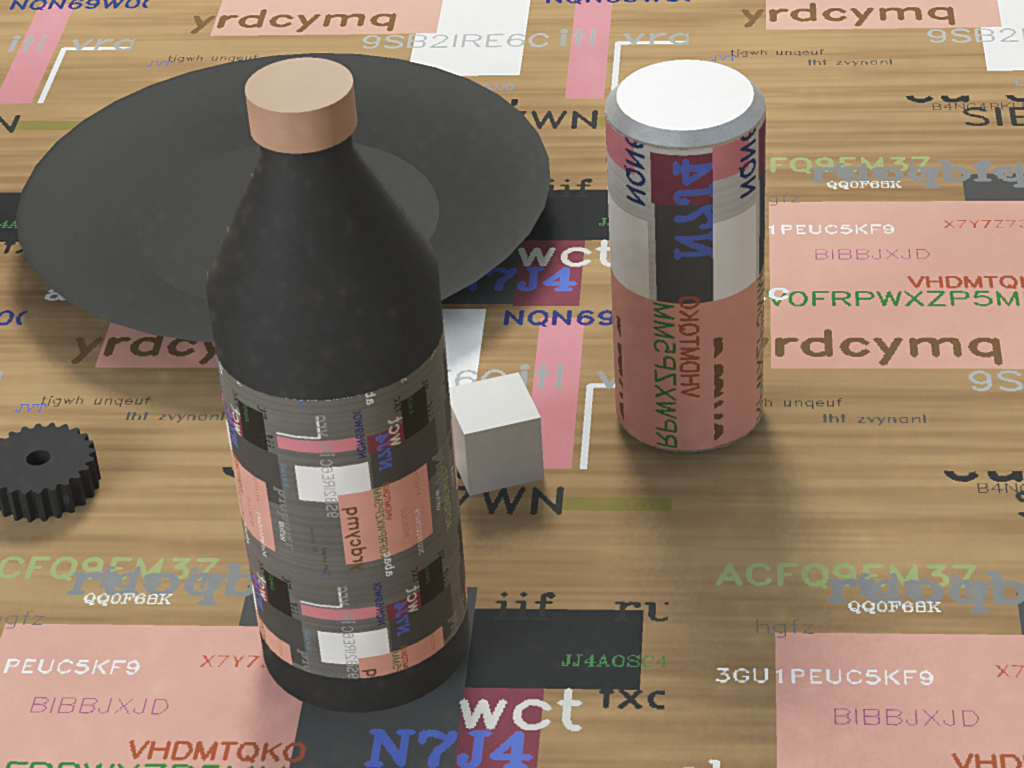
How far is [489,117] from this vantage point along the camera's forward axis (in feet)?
3.389

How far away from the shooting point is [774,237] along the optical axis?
3.218 ft

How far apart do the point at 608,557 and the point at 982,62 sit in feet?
1.192

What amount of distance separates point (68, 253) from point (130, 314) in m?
0.056

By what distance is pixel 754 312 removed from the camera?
0.847 m

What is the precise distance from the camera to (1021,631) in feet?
2.602

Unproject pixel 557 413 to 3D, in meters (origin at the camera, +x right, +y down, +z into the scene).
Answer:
(0.017, 0.011, 0.897)

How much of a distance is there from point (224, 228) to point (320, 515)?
0.965 ft

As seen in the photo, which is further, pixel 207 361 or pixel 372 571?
pixel 207 361

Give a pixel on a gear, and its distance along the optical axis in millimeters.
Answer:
[46, 472], 865 millimeters

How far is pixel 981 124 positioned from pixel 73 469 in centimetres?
41.7

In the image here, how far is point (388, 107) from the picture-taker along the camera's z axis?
1055 mm

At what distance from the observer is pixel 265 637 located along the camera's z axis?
785 mm

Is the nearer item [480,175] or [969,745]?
[969,745]

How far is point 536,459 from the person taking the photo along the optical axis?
86.2 cm

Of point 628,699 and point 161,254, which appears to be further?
point 161,254

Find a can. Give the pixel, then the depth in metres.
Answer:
[687, 253], 0.818 metres

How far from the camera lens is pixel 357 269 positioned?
2.269 ft

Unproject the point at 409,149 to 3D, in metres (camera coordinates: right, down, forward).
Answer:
(-0.043, -0.099, 1.038)
